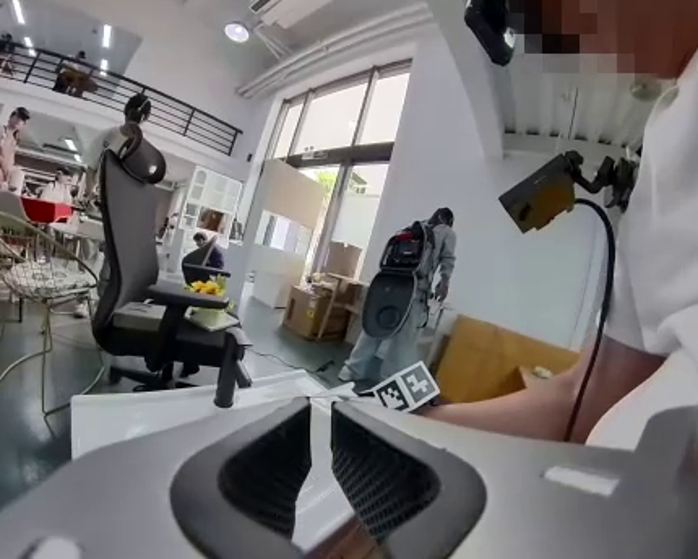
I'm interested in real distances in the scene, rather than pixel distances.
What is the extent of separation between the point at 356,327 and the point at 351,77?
4.674m

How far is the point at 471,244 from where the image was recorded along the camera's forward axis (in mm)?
2404

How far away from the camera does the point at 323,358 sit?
7.176ft

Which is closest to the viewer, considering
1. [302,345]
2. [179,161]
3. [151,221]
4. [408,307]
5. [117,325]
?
[117,325]

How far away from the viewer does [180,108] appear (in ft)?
13.228

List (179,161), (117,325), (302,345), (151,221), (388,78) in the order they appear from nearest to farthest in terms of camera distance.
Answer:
(117,325)
(151,221)
(302,345)
(388,78)
(179,161)

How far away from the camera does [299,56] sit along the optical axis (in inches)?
148.06

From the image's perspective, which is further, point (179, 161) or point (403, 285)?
point (179, 161)

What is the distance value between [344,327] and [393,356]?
1295 mm

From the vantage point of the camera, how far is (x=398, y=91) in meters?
3.427

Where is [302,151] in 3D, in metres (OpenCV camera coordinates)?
(-0.882, -2.564, 4.511)

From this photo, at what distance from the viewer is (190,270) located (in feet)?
3.538

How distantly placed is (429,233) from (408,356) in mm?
838

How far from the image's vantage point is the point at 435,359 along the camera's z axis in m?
2.407

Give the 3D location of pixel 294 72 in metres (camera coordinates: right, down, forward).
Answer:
(-1.064, -4.536, 4.312)

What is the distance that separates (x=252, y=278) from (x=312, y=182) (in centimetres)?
177.2

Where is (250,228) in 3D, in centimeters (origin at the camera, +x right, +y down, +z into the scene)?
(-123.8, -65.9, 290.7)

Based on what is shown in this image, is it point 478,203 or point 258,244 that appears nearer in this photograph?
point 478,203

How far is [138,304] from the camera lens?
772mm

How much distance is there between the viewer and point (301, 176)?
3159 millimetres

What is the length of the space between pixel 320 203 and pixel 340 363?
2.419 m

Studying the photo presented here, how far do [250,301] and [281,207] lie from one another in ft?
4.650

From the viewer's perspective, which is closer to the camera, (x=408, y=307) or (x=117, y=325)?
(x=117, y=325)
